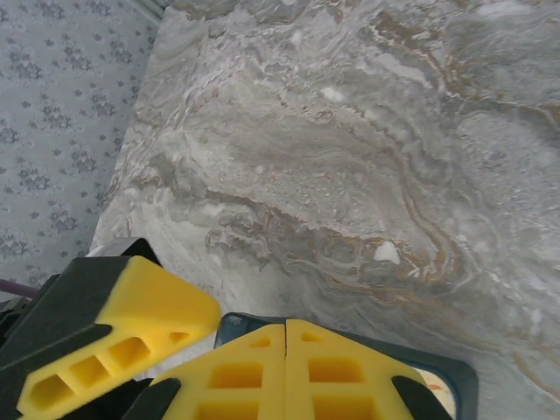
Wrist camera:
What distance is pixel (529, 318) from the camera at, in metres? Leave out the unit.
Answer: 0.215
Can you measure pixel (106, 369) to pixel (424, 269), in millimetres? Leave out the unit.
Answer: 225
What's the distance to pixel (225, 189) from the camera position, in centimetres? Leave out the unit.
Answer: 42.0
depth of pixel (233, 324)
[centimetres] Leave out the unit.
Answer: 26.1
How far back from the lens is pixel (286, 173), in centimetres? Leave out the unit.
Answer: 36.8
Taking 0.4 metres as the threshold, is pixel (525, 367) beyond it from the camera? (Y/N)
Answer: N
